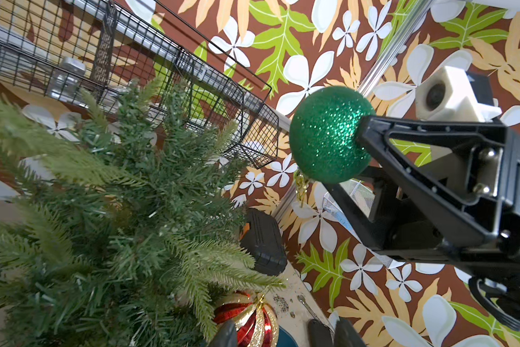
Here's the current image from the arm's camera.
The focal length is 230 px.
Operator: If a cord tied at the lens exactly reached the tree, would it be too short for the green ball?
Robot: no
Operator: If I exchange the positions of the red-and-gold striped ornament and the green ball, which way does the red-and-gold striped ornament travel in this photo, right or left?
Robot: right
Operator: Would the tree lead if the tree and the green ball got reeled in toward the camera together?
Robot: no
Operator: If the green ball tows the tree behind it, which way is the pair heading in the image, left or right?
Robot: right
Operator: Going to the red-and-gold striped ornament and then back again, does the gripper move leftward first, in the camera's view?
Robot: yes
Operator: In pixel coordinates where y counts downward from the top row, which of the tree or the green ball has the larger y value?
Robot: the tree
